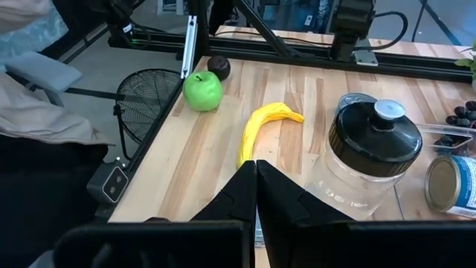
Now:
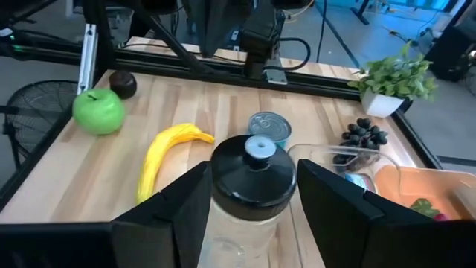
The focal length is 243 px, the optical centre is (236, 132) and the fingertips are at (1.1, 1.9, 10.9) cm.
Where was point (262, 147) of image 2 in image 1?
[391, 109]
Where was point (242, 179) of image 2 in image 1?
[367, 136]
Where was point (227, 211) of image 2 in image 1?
[348, 164]
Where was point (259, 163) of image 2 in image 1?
[386, 124]
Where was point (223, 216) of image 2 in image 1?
[343, 169]
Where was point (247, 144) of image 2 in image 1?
[376, 106]
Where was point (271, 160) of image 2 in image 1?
[397, 123]
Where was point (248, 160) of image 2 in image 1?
[374, 121]
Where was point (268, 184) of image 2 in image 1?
[393, 143]
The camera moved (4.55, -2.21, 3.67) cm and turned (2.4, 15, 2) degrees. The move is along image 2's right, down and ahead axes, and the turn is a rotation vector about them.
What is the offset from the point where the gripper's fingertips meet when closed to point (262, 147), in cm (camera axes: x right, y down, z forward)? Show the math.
In image 1: (391, 109)
Lens distortion: small
Without the rotation = (391, 109) rotated by (-2.4, -15, -2) degrees = (312, 118)
Disparity in x = 312 − 262 = 50 px
Pixels from centre = 312 − 236 = 76 px
Depth = (focal length × move right − pixels from centre × move ahead) / disparity = (243 × 4.55 − 76 × 3.67) / 50 = (1105.65 − 278.92) / 50 = 826.73 / 50 = 16.5 cm
Right of the camera = (x − centre x) × depth / focal length = (262 − 236) × 16.5 / 243 = 1.8 cm
Down from the camera = (y − centre y) × depth / focal length = (147 − 132) × 16.5 / 243 = 1.0 cm
Offset = (right, down, depth) − fingertips = (1.8, 1.0, 16.5) − (1.1, 1.9, 10.9) = (0.7, -0.9, 5.6) cm
Between the fingers? no
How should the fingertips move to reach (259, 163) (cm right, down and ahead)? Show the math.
In image 1: (386, 124)
Lens distortion: small
Without the rotation = (386, 124) rotated by (-2.4, -15, -2) degrees = (309, 131)
Disparity in x = 309 − 259 = 50 px
Pixels from centre = 309 − 236 = 73 px
Depth = (focal length × move right − pixels from centre × move ahead) / disparity = (243 × 4.55 − 73 × 3.67) / 50 = (1105.65 − 267.91) / 50 = 837.74 / 50 = 16.8 cm
Right of the camera = (x − centre x) × depth / focal length = (259 − 236) × 16.8 / 243 = 1.6 cm
Down from the camera = (y − centre y) × depth / focal length = (163 − 132) × 16.8 / 243 = 2.1 cm
Offset = (right, down, depth) − fingertips = (1.6, 2.1, 16.8) − (1.1, 1.9, 10.9) = (0.5, 0.2, 5.9) cm
Between the fingers? no
